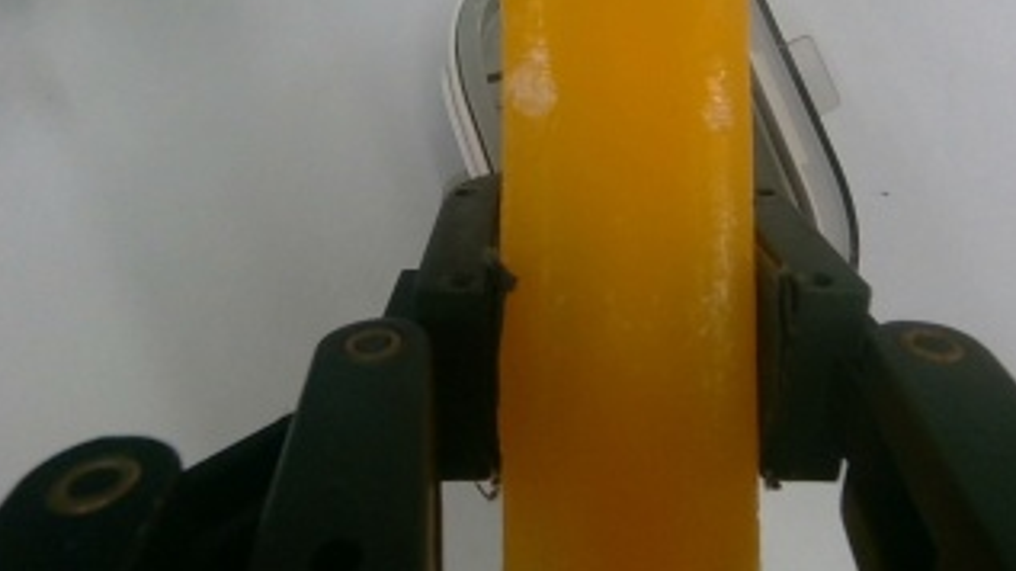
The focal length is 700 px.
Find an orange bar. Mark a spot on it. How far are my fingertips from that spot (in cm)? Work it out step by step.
Where the fingertips would meet: pixel (605, 232), depth ≈ 11.2 cm
Orange bar: pixel (629, 425), depth ≈ 7.8 cm
Forward = object depth - fingertip depth = 7.8 - 11.2 = -3.4 cm
Right of the fingertips ≈ 0.0 cm
Down from the fingertips ≈ 1.9 cm
Straight-line distance = √(forward² + right² + down²) = √((-3.4)² + 0.0² + 1.9²) = 3.9 cm
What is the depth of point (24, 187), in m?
0.223
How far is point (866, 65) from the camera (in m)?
0.237
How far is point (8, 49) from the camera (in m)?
0.231
